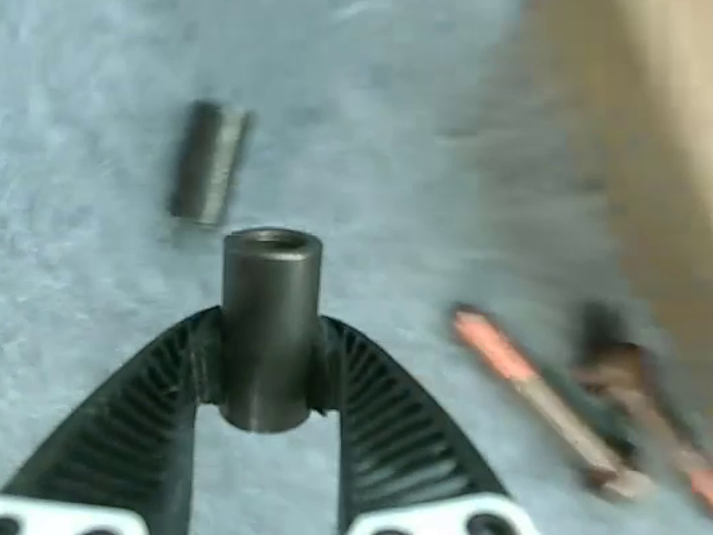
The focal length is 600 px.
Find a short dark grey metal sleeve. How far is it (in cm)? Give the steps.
Position in the image: (272, 266)
Endpoints: (224, 329), (319, 332)
Span in the image = sqrt((319 - 224)^2 + (332 - 329)^2) = 95 px
True span: about 1.8 cm
Distance from the camera = focal length * true span / span in the image = 600 * 1.8 / 95 = 11.4 cm
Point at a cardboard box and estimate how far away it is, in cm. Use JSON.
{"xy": [628, 26], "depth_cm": 13.2}
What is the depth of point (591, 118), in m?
0.17
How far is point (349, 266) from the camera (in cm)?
18.4
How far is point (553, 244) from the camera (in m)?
0.18
